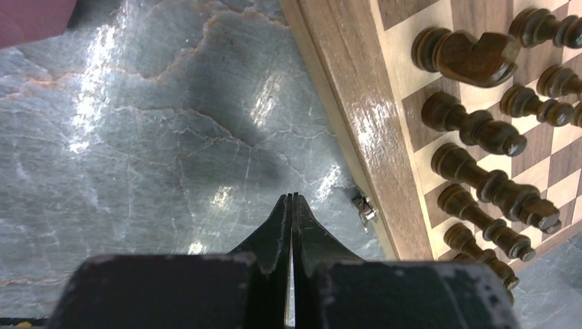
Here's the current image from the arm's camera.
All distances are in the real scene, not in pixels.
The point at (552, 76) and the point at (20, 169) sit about 0.240 m from each other.
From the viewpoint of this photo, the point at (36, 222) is 0.126 m away.
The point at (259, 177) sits 0.152 m from the camera.
